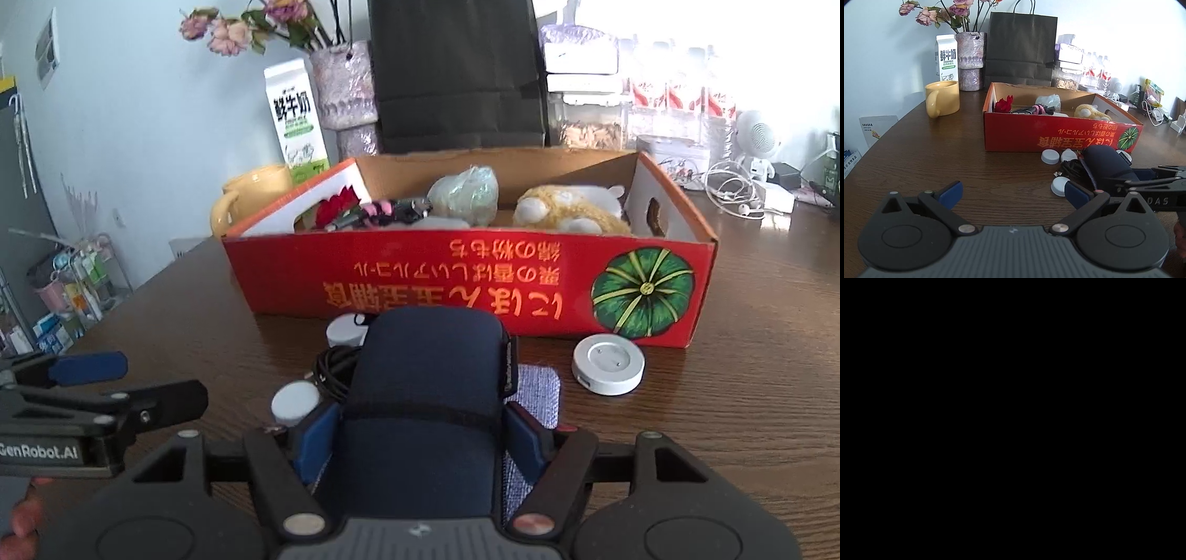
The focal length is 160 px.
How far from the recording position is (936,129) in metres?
0.33

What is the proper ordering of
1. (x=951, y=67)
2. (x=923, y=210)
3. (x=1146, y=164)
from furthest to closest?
1. (x=951, y=67)
2. (x=1146, y=164)
3. (x=923, y=210)

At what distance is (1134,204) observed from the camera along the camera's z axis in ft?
0.23

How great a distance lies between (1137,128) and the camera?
0.26m

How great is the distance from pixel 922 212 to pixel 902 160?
204 mm

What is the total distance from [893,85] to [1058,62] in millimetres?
837

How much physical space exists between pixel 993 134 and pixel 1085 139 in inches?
6.33

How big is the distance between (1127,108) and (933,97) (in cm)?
75.1

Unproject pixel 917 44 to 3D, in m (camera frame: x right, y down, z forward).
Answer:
(-0.469, -0.474, 0.562)

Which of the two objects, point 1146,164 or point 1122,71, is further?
point 1122,71

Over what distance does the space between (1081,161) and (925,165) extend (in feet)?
0.81

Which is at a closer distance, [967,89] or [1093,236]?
[1093,236]

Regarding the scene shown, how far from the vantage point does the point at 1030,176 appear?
0.741ft

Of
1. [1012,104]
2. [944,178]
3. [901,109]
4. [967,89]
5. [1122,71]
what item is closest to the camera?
[944,178]

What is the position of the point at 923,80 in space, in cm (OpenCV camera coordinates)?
(-44.7, -31.2, 66.0)

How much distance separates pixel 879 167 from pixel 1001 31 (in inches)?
22.50

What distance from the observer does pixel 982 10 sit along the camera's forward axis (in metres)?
0.49

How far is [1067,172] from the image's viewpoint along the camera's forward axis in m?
0.22

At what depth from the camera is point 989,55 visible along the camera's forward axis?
534mm

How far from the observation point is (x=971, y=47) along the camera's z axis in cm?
49.8

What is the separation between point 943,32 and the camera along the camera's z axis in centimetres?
54.6

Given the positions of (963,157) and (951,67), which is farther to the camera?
(951,67)

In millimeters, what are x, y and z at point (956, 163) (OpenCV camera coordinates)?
(-91, 33, 239)
